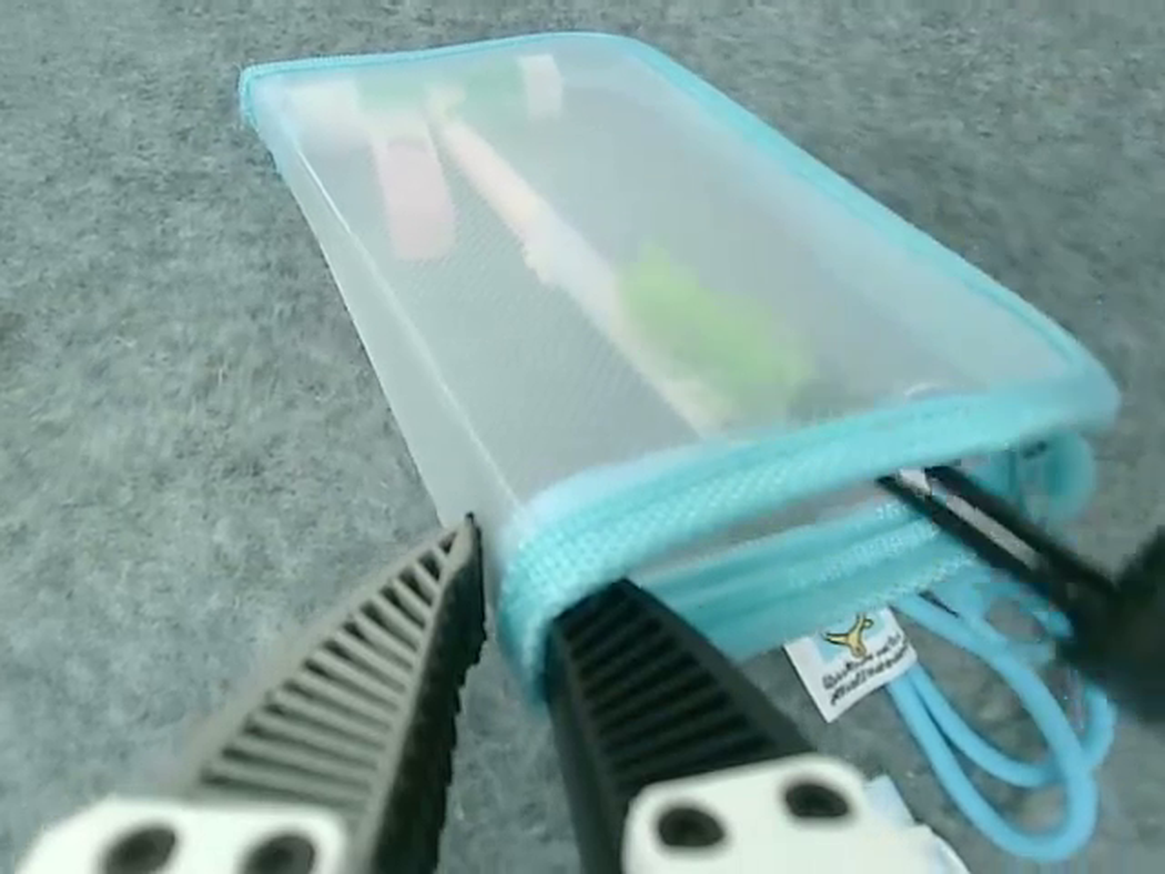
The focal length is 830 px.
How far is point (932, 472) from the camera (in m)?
0.14
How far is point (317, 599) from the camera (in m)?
0.17
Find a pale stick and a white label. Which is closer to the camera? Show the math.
Pale stick: pixel (548, 246), depth ≈ 20.1 cm
White label: pixel (841, 661), depth ≈ 17.2 cm
Comparison: 17.2 < 20.1
Answer: white label
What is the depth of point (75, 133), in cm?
20.9
